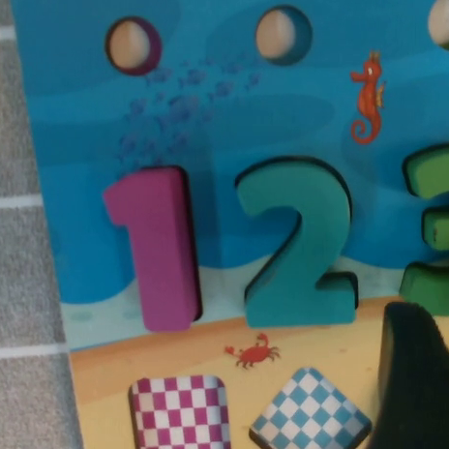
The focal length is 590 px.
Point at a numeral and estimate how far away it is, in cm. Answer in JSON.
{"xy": [290, 293], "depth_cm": 13.7}
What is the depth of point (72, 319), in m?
0.146
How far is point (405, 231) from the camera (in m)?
0.140
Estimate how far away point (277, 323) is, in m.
0.139
